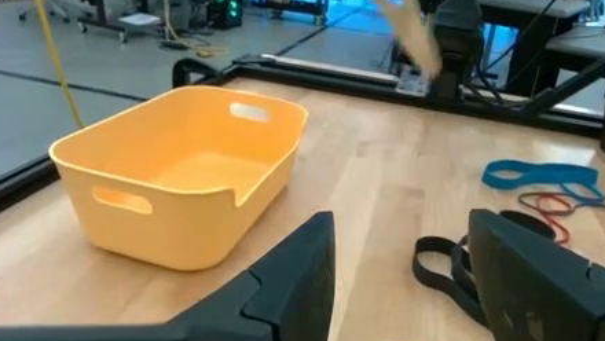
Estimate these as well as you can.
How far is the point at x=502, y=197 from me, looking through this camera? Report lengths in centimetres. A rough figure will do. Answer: 47 centimetres
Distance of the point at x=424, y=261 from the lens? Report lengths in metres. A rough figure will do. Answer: 0.37 metres
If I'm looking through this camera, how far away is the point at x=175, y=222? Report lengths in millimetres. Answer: 309 millimetres
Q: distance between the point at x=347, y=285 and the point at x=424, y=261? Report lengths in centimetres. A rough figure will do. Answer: 7 centimetres
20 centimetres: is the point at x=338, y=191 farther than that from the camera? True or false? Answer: true
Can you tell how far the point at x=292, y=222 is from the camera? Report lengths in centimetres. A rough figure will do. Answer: 41 centimetres
